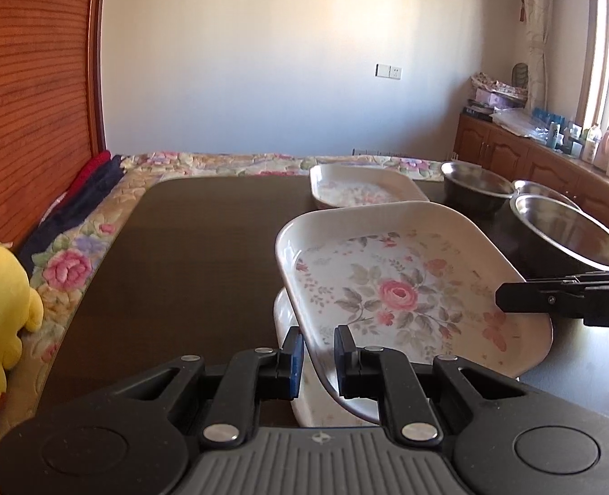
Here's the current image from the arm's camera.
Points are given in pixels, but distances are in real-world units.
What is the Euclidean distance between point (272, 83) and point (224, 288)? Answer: 1.87 metres
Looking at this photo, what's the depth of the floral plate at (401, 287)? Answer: 0.19 metres
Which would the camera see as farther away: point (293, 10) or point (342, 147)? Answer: point (342, 147)
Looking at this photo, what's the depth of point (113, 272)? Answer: 0.27 metres
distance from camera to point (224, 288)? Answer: 0.26 metres
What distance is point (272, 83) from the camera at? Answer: 1.83 metres
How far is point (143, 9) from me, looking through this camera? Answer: 1.46 metres
